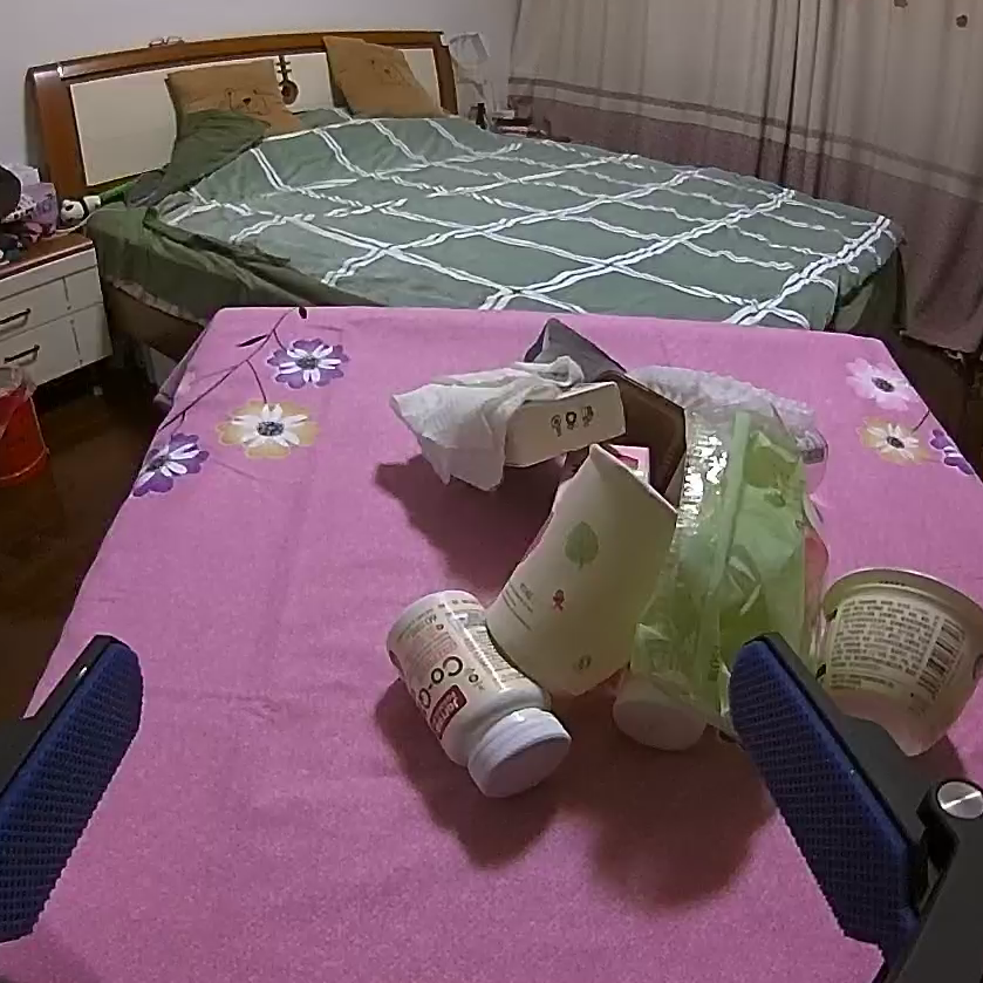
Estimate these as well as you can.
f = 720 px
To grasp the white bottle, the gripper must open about 0.040 m.
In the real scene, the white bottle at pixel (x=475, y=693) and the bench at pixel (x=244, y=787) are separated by 0.105 m, point to point.
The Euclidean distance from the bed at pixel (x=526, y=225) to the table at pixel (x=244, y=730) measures 1.528 m.
